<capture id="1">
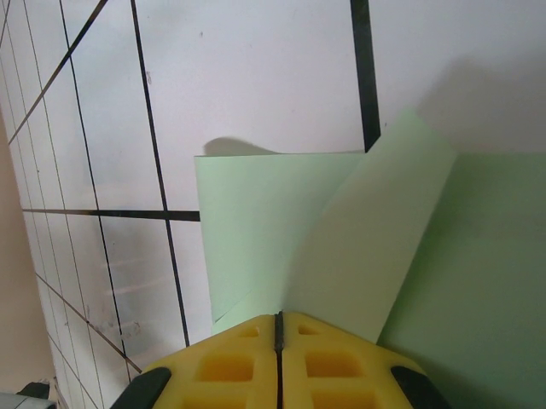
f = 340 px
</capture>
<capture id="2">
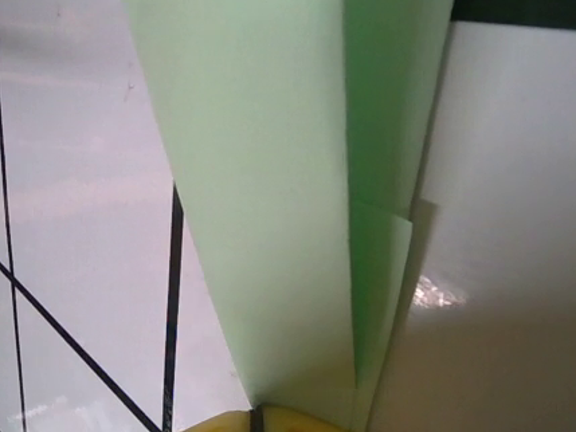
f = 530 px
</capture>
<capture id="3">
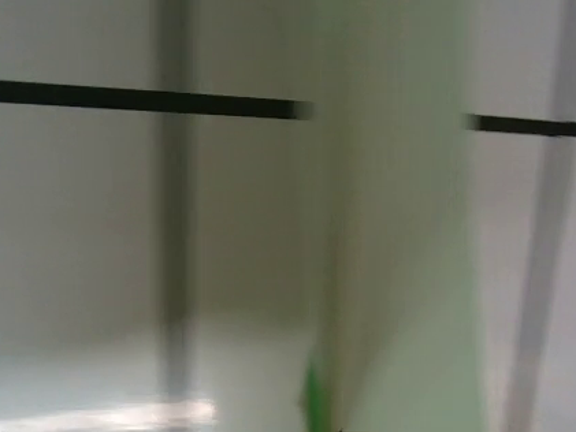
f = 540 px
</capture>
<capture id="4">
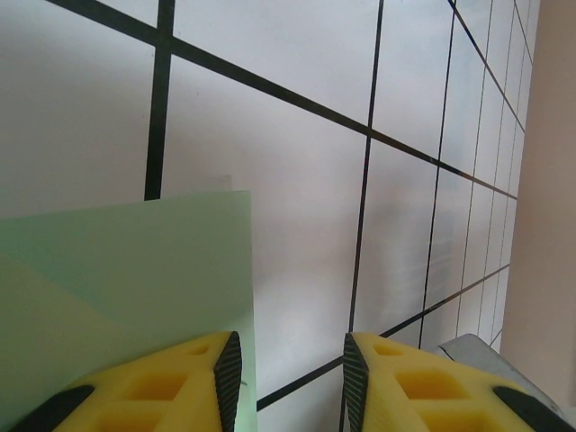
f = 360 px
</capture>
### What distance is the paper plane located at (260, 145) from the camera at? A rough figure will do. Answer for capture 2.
8 cm

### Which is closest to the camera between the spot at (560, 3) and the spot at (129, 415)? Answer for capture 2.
The spot at (560, 3)

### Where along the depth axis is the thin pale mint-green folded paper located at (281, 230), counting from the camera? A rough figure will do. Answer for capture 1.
9 cm

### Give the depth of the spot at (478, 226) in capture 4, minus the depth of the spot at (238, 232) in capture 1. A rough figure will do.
24 cm

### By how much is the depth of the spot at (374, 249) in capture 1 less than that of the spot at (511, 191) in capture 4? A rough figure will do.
41 cm

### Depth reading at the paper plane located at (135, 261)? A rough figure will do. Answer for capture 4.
8 cm

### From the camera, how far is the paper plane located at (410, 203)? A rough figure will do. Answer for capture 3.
13 cm

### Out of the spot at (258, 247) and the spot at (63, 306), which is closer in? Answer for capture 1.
The spot at (258, 247)

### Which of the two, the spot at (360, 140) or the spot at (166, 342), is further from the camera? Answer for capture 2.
The spot at (166, 342)

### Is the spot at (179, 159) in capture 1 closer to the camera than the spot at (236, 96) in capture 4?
No

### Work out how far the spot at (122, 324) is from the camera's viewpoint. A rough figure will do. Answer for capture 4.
8 cm

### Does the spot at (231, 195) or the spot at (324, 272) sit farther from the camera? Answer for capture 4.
The spot at (324, 272)

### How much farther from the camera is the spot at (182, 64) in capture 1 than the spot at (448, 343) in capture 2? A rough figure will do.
5 cm

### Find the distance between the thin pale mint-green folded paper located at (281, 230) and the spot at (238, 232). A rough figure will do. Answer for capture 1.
2 cm

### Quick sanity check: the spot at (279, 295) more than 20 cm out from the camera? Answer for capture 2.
No

